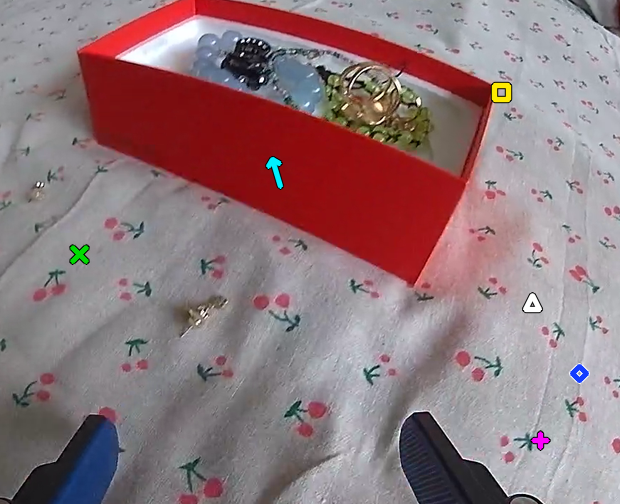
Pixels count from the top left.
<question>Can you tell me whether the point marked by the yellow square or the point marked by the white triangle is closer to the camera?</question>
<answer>The point marked by the white triangle.</answer>
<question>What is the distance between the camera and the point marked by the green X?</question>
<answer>6.5 in.</answer>
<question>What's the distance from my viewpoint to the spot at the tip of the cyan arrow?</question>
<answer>6.6 in.</answer>
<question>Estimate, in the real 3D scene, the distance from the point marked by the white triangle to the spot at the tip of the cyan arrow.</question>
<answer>4.9 in.</answer>
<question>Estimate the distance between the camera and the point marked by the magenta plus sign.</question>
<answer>5.3 in.</answer>
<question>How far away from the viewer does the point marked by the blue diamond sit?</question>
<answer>6.0 in.</answer>
